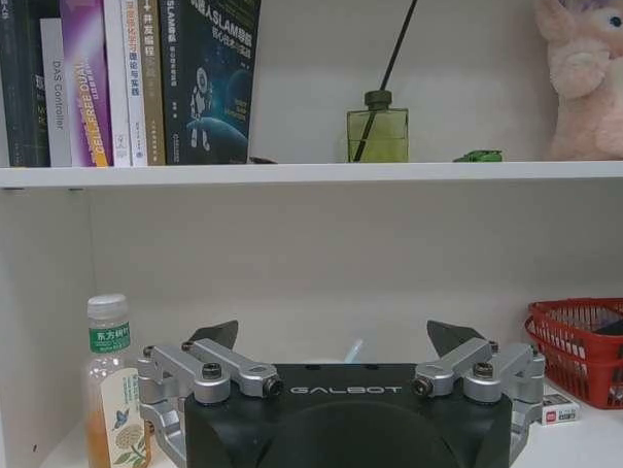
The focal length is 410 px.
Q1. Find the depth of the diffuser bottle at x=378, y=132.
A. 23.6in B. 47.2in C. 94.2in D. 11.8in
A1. A

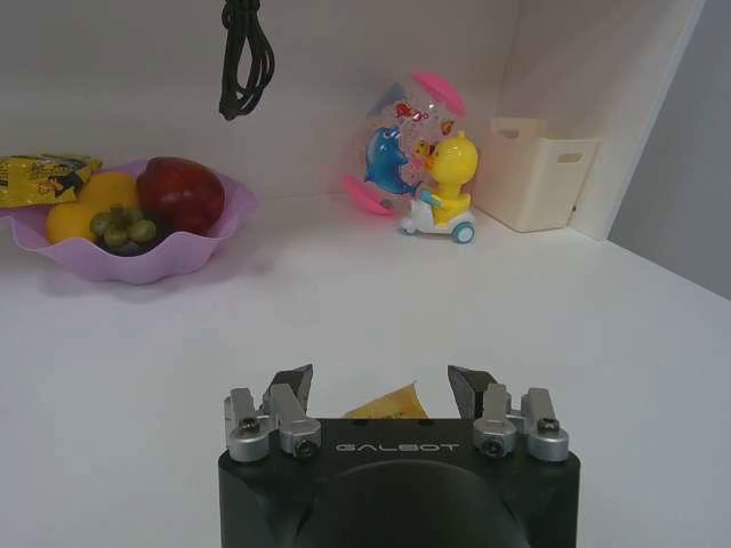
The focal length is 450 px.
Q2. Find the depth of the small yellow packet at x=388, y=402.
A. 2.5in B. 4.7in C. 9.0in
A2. C

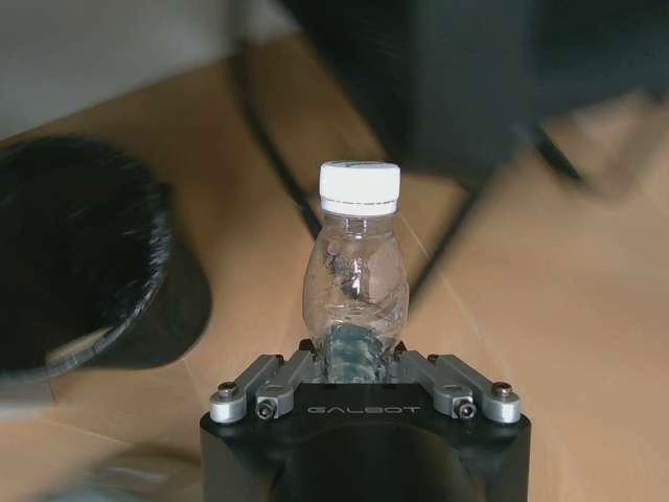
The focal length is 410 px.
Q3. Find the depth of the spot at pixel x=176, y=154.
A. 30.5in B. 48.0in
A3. A

